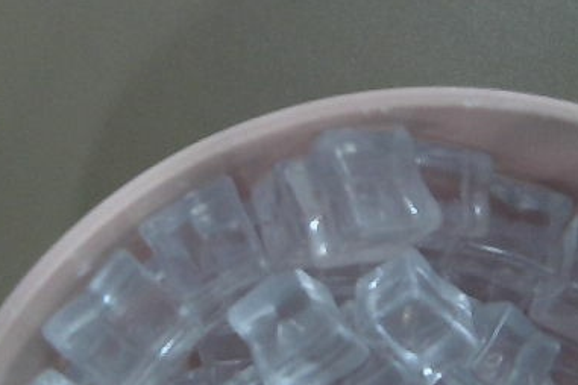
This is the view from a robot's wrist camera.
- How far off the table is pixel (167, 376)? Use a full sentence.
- Relative to the table, the height of pixel (167, 376) is 7.2 centimetres.
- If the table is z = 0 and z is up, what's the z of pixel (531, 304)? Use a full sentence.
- Measured up from the table, pixel (531, 304) is at 5.8 centimetres.
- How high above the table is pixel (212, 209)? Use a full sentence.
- Relative to the table, the height of pixel (212, 209) is 8.2 centimetres.
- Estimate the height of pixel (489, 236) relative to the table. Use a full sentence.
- Measured up from the table, pixel (489, 236) is at 6.2 centimetres.
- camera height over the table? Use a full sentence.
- The lens's height over the table is 22.9 centimetres.
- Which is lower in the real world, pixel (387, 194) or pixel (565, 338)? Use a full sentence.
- Of pixel (387, 194) and pixel (565, 338), pixel (565, 338) is lower.
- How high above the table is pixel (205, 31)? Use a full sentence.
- Measured up from the table, pixel (205, 31) is at 0.0 centimetres.
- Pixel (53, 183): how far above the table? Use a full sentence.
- Pixel (53, 183) is 0.0 centimetres above the table.
